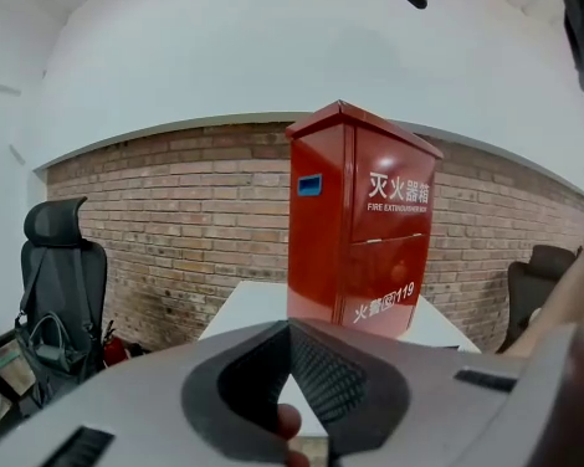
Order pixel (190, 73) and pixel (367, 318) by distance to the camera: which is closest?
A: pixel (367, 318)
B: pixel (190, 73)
A

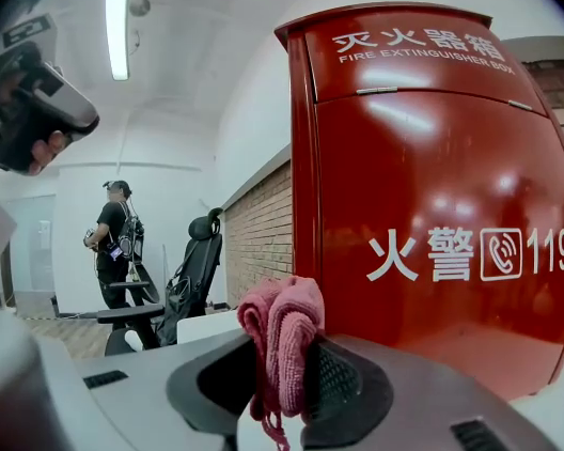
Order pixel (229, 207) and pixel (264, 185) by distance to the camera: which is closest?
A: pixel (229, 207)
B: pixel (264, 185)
B

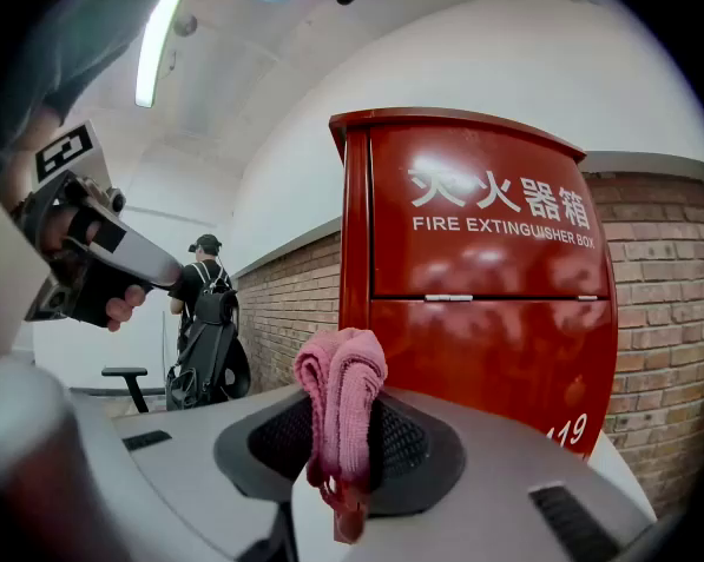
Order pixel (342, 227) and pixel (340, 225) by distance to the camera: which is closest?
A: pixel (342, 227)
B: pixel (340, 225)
A

